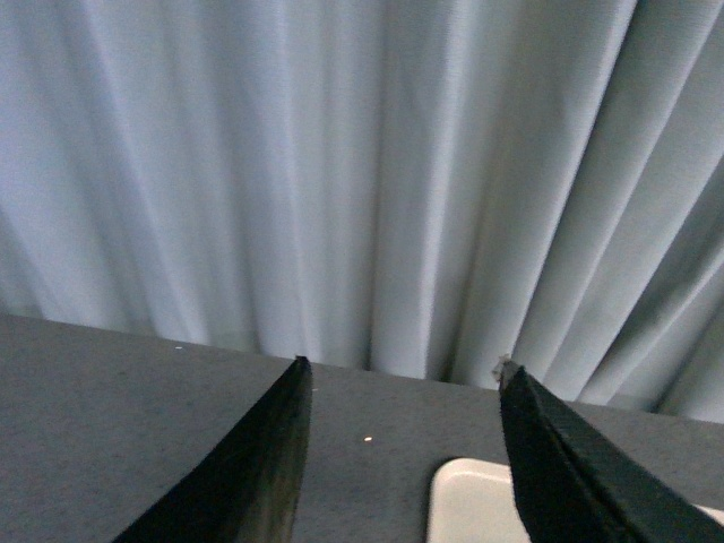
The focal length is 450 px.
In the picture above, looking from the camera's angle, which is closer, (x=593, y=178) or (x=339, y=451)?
(x=593, y=178)

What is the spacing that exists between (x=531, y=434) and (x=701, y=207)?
1.319 ft

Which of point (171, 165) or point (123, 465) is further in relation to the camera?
point (171, 165)

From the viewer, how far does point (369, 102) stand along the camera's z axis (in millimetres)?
384

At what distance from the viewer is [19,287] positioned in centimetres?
54.6

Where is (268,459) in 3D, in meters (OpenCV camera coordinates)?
(-0.014, 0.028, 0.069)

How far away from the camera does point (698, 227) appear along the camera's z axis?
0.387 m

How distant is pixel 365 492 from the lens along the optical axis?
37.1 cm

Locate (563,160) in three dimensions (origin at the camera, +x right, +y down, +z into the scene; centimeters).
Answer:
(15.7, -9.2, 34.9)

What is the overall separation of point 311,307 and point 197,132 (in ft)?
0.693

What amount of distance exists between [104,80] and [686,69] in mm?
451

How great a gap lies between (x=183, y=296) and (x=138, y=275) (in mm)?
59

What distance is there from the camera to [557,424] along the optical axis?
75 mm

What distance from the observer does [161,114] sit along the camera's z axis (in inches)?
16.48

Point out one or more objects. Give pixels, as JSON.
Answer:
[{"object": "plate", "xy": [470, 499]}]

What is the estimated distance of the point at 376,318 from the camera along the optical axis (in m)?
0.495

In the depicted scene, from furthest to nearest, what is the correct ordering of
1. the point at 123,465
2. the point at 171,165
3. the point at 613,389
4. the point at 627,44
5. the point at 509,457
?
the point at 613,389, the point at 171,165, the point at 123,465, the point at 627,44, the point at 509,457

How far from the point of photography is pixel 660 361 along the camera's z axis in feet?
1.597
